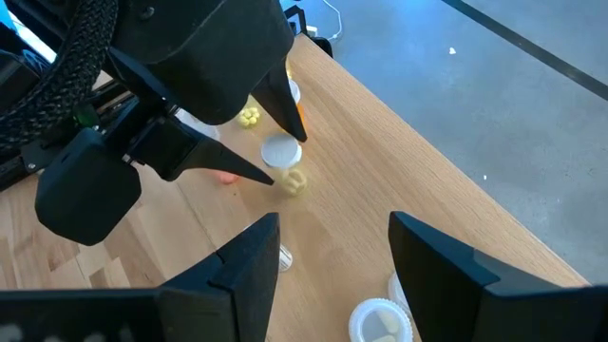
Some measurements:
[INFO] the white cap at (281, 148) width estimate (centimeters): 2.7
